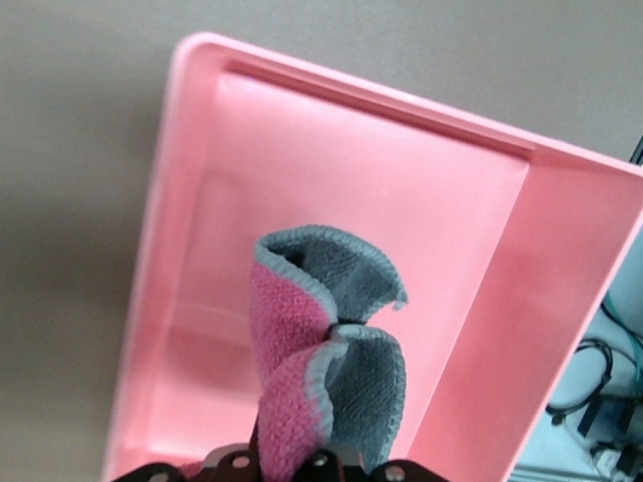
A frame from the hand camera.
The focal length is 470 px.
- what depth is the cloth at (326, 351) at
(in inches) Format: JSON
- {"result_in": 5.1}
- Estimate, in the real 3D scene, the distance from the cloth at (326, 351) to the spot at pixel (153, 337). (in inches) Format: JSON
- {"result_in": 9.0}
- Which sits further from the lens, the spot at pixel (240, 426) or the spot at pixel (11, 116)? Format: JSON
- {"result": "spot at pixel (240, 426)"}
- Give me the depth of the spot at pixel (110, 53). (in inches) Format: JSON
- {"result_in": 10.9}
